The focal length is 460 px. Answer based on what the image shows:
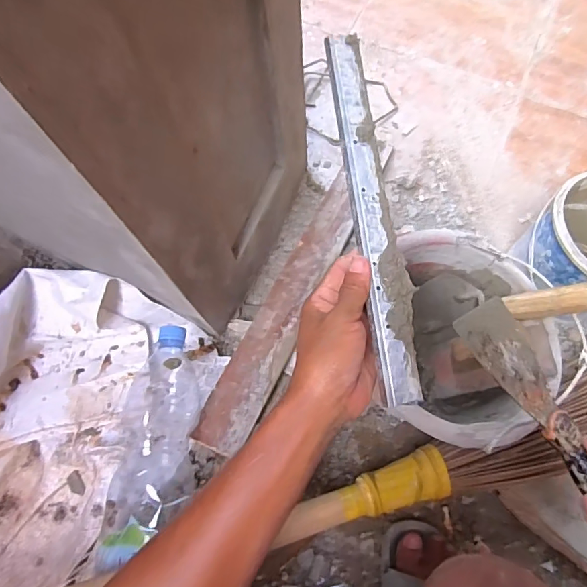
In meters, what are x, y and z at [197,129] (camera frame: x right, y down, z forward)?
(-0.086, -0.155, 0.432)

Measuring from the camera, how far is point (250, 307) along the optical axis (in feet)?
2.418

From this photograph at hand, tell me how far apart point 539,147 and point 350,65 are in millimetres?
596

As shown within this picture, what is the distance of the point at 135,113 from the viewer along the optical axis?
324 mm

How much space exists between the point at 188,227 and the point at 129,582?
0.944 ft

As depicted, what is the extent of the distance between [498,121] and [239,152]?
577mm

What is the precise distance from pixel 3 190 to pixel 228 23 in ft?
1.098

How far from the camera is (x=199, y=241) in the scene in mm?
497

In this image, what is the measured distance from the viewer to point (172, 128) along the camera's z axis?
38.3 cm

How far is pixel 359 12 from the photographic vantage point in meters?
0.966

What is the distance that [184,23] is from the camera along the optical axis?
0.352 metres

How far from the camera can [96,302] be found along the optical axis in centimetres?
59.3

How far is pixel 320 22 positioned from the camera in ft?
3.130

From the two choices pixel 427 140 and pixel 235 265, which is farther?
pixel 427 140

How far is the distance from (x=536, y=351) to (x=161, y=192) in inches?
17.18

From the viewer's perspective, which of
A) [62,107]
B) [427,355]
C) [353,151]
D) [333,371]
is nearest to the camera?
[62,107]

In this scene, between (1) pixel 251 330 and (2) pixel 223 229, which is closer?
(2) pixel 223 229

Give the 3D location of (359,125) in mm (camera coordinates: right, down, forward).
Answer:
(59, -148, 386)

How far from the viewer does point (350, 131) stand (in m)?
0.385

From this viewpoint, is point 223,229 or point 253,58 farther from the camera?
point 223,229

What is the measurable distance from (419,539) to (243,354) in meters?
0.320

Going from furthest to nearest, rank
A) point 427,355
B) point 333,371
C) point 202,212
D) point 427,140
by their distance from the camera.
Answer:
1. point 427,140
2. point 427,355
3. point 202,212
4. point 333,371

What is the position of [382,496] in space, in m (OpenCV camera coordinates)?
(0.098, 0.214, 0.487)
